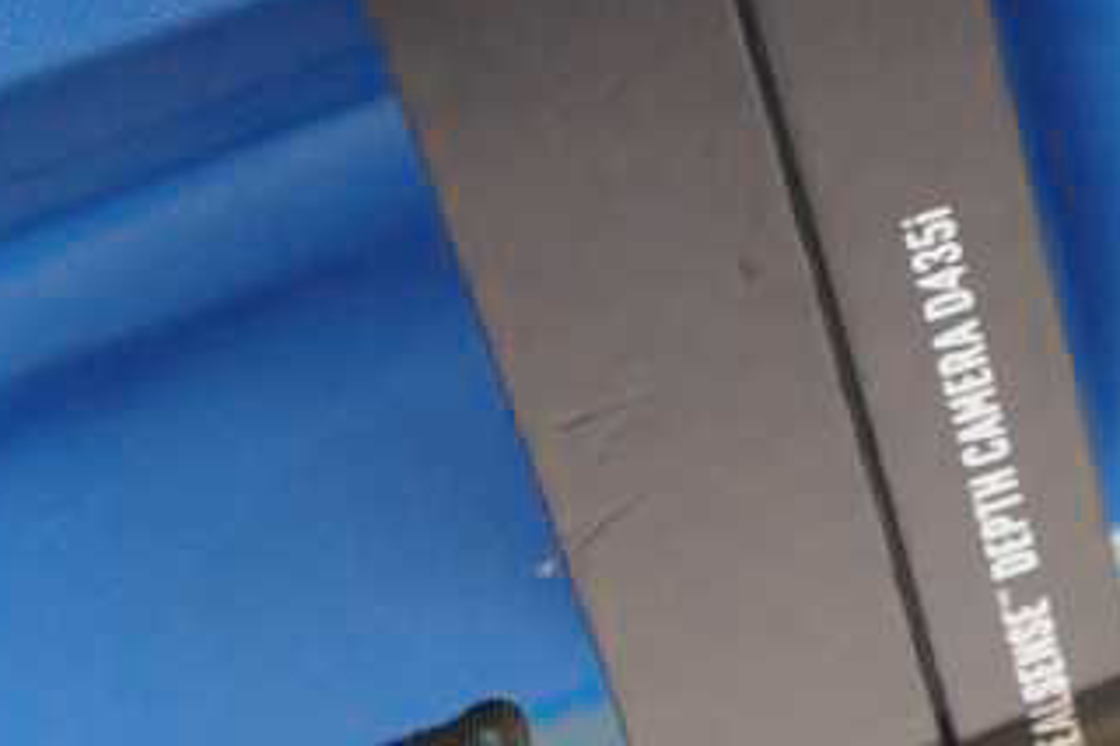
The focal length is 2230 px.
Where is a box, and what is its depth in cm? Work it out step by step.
Location: (806, 446)
Edge pixels: (530, 453), (1054, 288)
Size in pixels = √((1054 - 530)² + (453 - 288)²) = 549 px
Real size ≈ 5.2 cm
Depth = focal length · real size / size in pixels = 2230 · 5.2 / 549 = 21.1 cm
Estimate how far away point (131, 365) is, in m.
0.29
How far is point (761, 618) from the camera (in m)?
0.22
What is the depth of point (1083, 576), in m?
0.22
